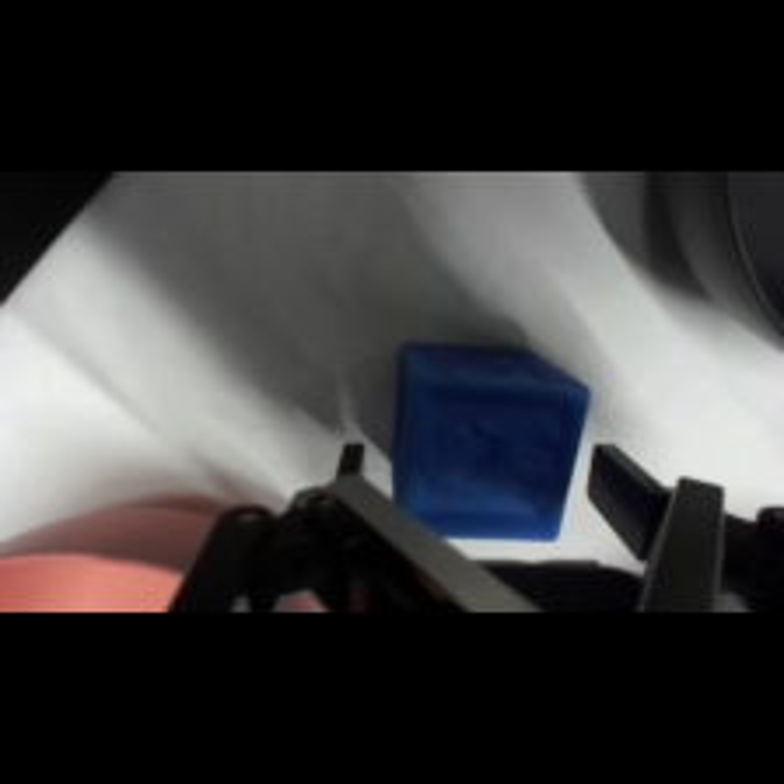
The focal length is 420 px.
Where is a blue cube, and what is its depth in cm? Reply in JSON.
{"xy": [484, 439], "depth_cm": 13.0}
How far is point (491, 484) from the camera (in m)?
0.134
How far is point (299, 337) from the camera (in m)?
0.162
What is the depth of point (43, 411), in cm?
16.9
